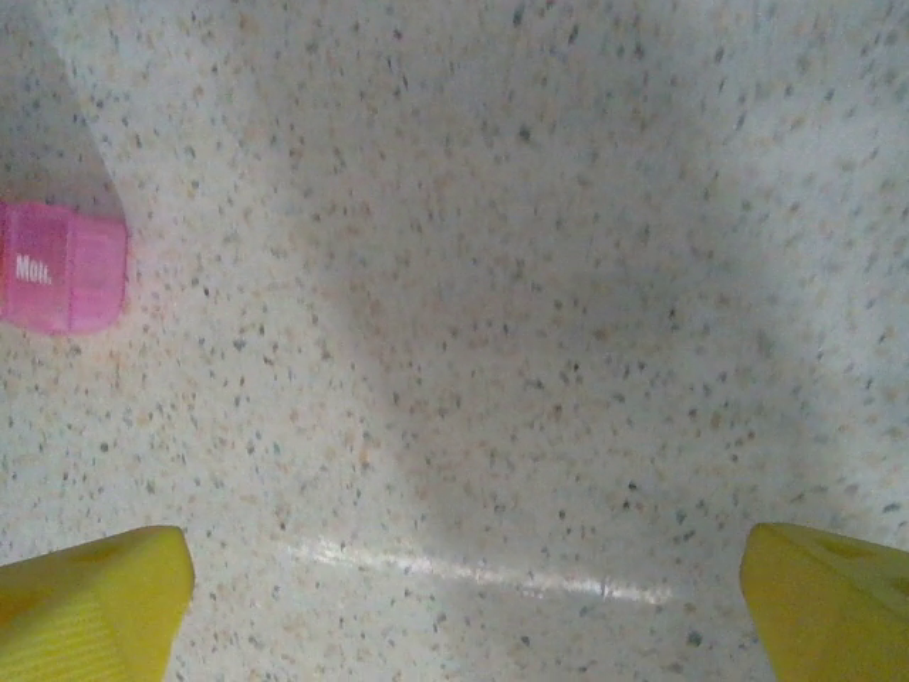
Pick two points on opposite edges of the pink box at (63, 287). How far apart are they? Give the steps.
Real size ≈ 3.8 cm
Opposite edges: (63, 208), (63, 333)
Size in the image = 333 − 208 = 125 px
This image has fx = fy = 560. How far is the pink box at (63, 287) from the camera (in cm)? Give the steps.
Depth = focal length × real size ÷ size in the image = 560 × 3.8 ÷ 125 = 17.0 cm
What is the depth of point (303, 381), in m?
0.176
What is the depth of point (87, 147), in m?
0.193
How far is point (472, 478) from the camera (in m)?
0.162
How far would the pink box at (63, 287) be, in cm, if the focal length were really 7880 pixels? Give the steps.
Depth = focal length × real size ÷ size in the image = 7880 × 3.8 ÷ 125 = 239.6 cm
